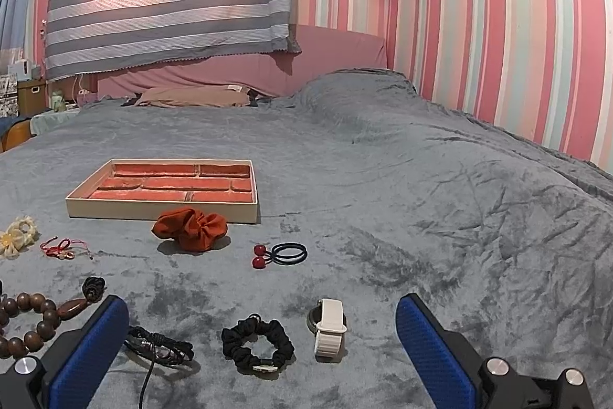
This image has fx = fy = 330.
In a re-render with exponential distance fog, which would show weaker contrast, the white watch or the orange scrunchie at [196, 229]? the orange scrunchie
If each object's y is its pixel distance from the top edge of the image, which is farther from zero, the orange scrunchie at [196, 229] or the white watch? the white watch
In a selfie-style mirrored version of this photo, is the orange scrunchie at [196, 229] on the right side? yes
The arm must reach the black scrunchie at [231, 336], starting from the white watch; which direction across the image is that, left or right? left
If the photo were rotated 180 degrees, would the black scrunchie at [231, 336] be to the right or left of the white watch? right
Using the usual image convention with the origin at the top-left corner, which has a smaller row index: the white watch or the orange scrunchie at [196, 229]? the orange scrunchie
